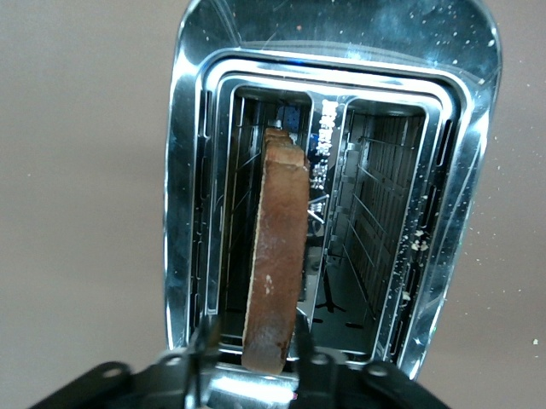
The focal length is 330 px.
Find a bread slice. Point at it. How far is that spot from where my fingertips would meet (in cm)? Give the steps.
Where the fingertips would meet: pixel (255, 332), depth ≈ 16.4 cm
Bread slice: pixel (281, 225), depth ≈ 12.4 cm
Ahead = object depth - fingertip depth = 12.4 - 16.4 = -4.0 cm
Right of the fingertips ≈ 1.3 cm
Down from the fingertips ≈ -5.6 cm
Total distance = sqrt(ahead^2 + right^2 + down^2) = sqrt((-4.0)^2 + 1.3^2 + (-5.6)^2) = 7.0 cm
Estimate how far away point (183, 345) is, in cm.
18.3
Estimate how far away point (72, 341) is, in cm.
41.2
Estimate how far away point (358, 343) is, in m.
0.194
